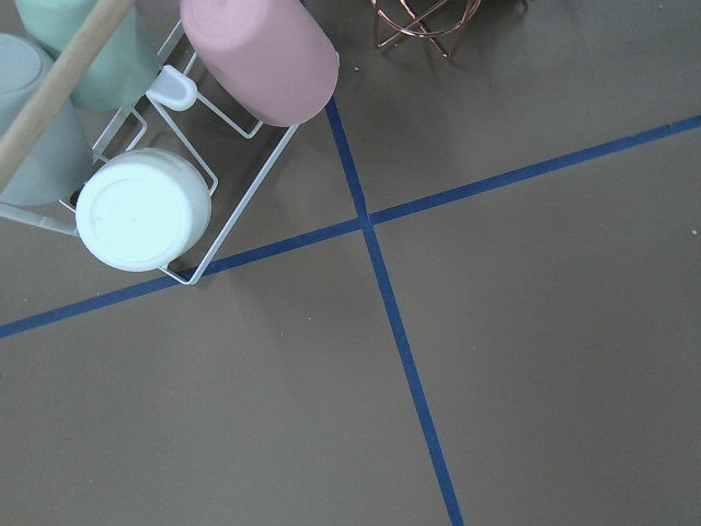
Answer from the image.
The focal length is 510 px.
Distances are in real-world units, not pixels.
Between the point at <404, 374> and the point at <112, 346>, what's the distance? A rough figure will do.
10 in.
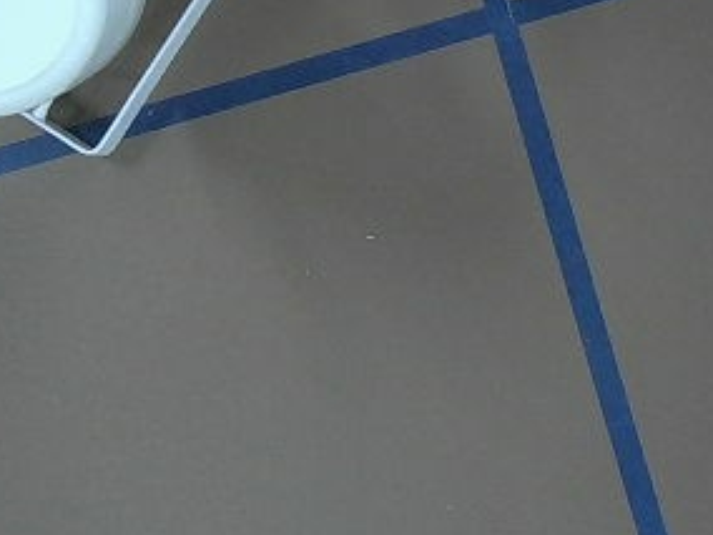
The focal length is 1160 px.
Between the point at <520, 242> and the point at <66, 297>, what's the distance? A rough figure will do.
7 in.
